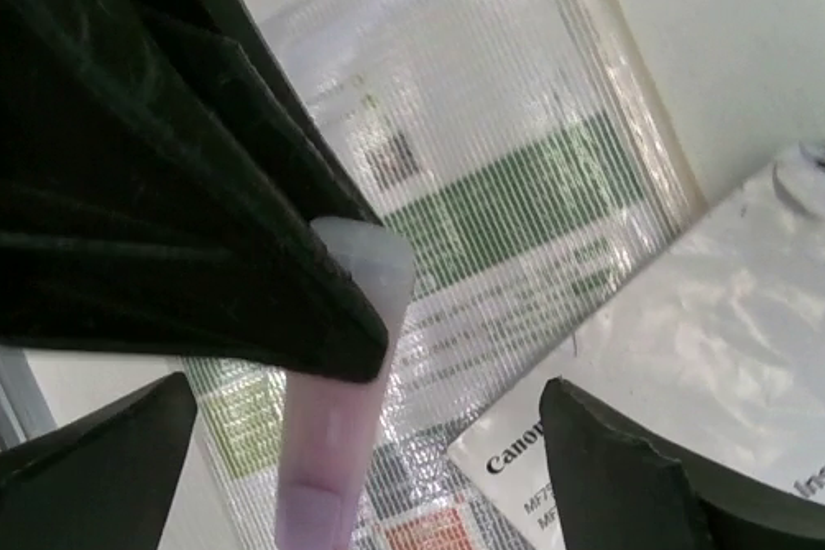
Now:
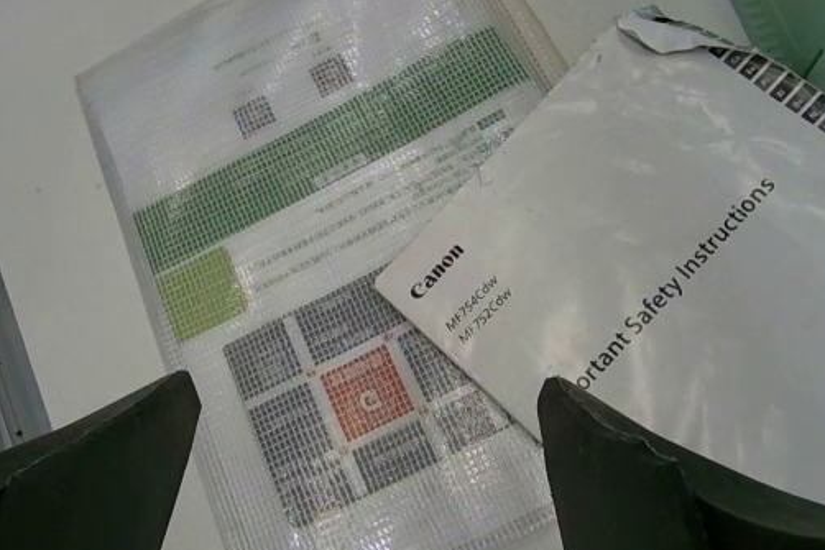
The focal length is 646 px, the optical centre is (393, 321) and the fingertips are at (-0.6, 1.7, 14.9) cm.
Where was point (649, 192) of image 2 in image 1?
[778, 393]
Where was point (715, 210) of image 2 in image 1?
out of view
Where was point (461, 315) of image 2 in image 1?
[542, 498]
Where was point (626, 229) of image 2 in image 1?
[744, 435]
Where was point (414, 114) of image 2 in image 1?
[496, 229]
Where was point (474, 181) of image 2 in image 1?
[567, 346]
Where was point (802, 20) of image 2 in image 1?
out of view
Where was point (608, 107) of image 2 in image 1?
[745, 279]
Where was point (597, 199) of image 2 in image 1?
[713, 392]
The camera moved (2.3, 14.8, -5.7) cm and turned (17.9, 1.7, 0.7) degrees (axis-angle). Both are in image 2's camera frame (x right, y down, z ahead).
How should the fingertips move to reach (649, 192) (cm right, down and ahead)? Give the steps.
Same point in image 1: (778, 393)
Lens distortion: small
Corrected for the turn = (778, 393) rotated by (-17.9, -1.7, -0.7) degrees = (787, 604)
Shift in y = 604 − 192 = 412 px
Pixels from centre = 604 − 321 = 283 px
Depth = (focal length × move down − pixels from centre × move ahead) ÷ shift = (646 × 14.8 − 283 × (-5.7)) ÷ 412 = (9560.8 − (-1613.1)) ÷ 412 = 11173.9 ÷ 412 = 27.1 cm
Right of the camera = (x − centre x) × depth ÷ focal length = (649 − 393) × 27.1 ÷ 646 = 10.7 cm
Down from the camera = (y − centre y) × depth ÷ focal length = (192 − 321) × 27.1 ÷ 646 = -5.4 cm
From the fingertips = (right, down, depth) − fingertips = (10.7, -5.4, 27.1) − (-0.6, 1.7, 14.9) = (11.3, -7.1, 12.2) cm
Would closing now pinch that exact spot? no
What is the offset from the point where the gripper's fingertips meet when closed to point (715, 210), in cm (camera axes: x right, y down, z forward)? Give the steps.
Same point in image 1: out of view, so can't triangulate
Depth by eye ≈ 26.4 cm
Right of the camera ≈ 13.3 cm
Down from the camera ≈ -4.6 cm
From the fingertips = (right, down, depth) − fingertips = (13.3, -4.6, 26.4) − (-0.6, 1.7, 14.9) = (13.9, -6.3, 11.5) cm
Would closing now pinch that exact spot? no
